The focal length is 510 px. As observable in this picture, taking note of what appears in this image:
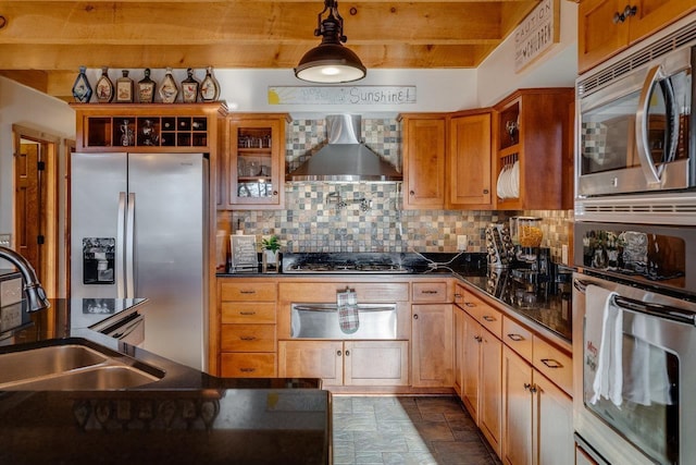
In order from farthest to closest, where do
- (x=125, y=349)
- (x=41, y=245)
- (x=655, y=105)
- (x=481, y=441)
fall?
(x=41, y=245), (x=481, y=441), (x=125, y=349), (x=655, y=105)

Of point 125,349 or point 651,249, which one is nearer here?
point 651,249

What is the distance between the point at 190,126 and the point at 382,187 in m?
1.66

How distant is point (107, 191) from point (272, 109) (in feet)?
4.67

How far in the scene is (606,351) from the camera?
1471 millimetres

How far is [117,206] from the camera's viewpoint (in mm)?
3758

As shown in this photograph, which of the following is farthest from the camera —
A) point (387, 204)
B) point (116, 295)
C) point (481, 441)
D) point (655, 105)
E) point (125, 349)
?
point (387, 204)

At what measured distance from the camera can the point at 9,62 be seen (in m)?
4.07

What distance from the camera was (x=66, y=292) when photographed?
5344mm

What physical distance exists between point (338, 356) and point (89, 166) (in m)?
2.35

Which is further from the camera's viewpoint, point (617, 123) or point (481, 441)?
point (481, 441)

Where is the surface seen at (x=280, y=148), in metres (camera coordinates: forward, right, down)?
(4.10, -0.55, -0.68)

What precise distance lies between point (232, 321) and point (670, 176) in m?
3.21

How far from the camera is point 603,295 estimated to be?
1.52m

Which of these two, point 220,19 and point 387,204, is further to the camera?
point 387,204

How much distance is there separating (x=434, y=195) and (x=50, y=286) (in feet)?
13.3

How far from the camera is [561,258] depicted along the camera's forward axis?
3361mm

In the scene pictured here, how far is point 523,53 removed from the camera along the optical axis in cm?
299

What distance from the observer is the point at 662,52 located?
4.27 feet

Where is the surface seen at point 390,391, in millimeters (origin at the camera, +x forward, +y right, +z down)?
(3885, 329, 1217)

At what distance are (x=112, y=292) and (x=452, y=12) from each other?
3111 mm

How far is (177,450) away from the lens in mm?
786

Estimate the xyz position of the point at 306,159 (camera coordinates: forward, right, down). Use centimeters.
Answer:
(441, -36, -63)
